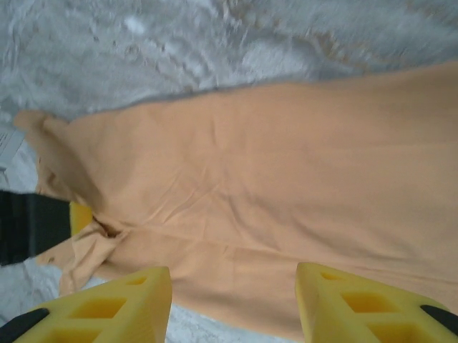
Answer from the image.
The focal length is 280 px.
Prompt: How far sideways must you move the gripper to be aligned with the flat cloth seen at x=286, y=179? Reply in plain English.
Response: Roughly 1.6 in to the right.

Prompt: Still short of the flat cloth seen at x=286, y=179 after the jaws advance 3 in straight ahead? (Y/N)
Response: Y

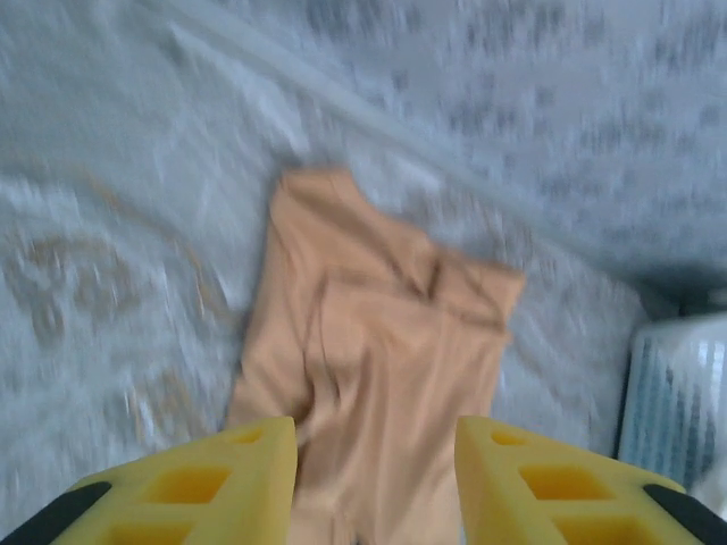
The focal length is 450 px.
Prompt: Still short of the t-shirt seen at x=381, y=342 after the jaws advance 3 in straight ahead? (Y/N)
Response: Y

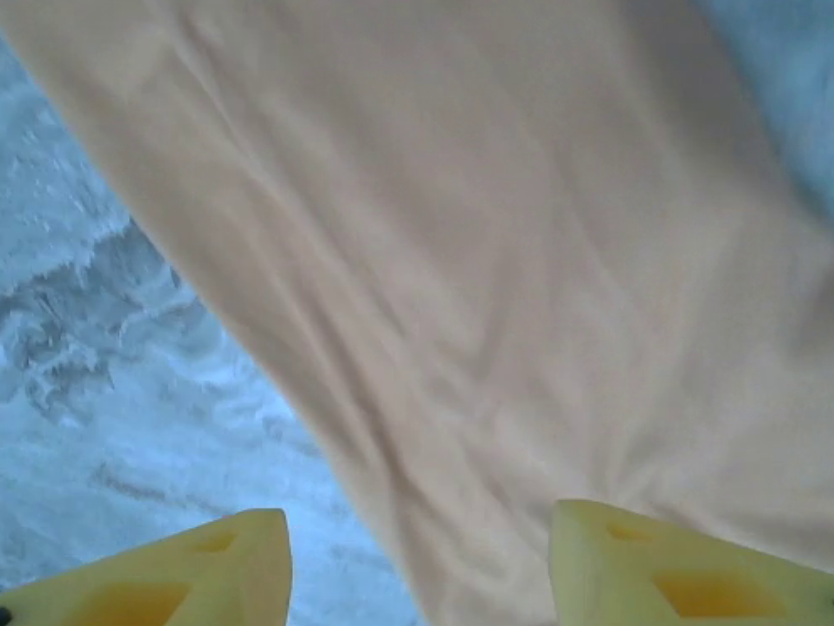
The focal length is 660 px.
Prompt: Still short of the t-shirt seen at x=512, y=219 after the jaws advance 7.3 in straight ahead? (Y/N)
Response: N

